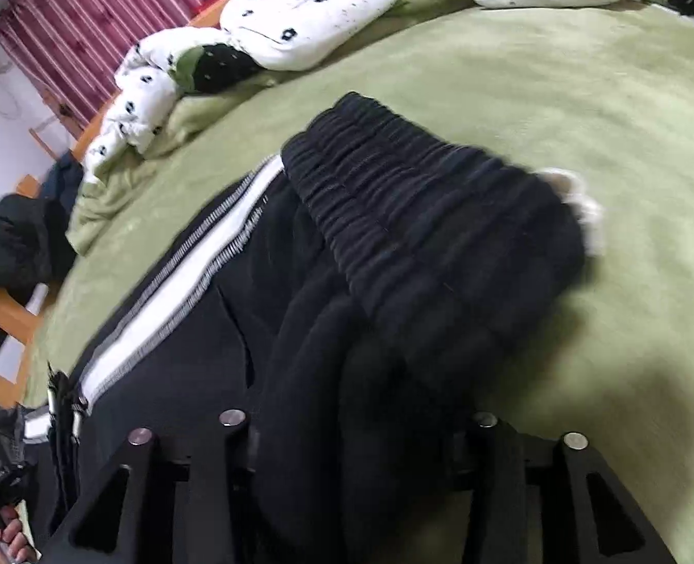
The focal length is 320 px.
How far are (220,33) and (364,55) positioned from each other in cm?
33.3

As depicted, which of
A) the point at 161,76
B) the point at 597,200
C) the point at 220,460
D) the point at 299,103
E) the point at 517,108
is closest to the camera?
the point at 220,460

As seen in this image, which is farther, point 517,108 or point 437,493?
point 517,108

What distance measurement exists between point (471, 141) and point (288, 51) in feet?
1.30

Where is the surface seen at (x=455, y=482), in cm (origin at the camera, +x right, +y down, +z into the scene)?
(2.6, 5.0, 6.4)

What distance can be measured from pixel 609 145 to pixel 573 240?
0.324ft

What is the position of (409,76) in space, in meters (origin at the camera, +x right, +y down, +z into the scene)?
(0.059, -0.202, 0.261)

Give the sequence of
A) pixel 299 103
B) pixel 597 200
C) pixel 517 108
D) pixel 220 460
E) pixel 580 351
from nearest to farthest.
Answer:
pixel 220 460, pixel 580 351, pixel 597 200, pixel 517 108, pixel 299 103

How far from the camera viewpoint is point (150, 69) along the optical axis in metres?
0.47

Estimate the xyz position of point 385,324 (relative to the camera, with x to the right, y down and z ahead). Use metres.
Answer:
(0.010, 0.011, 0.085)

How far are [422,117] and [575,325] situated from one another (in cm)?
18.0

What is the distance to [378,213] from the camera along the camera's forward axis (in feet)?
0.33

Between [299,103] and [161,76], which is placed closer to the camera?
[299,103]

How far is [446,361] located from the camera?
0.08 meters

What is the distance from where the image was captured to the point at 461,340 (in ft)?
0.25

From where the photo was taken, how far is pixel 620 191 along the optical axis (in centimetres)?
10.0

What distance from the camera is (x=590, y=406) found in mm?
73

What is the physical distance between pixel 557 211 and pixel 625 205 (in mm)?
61

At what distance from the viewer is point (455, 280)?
0.266 ft

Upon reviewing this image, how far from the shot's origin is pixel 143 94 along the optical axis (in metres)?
0.46

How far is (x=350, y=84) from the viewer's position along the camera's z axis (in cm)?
31.1

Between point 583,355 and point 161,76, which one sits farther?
point 161,76

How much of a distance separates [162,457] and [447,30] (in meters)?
0.49
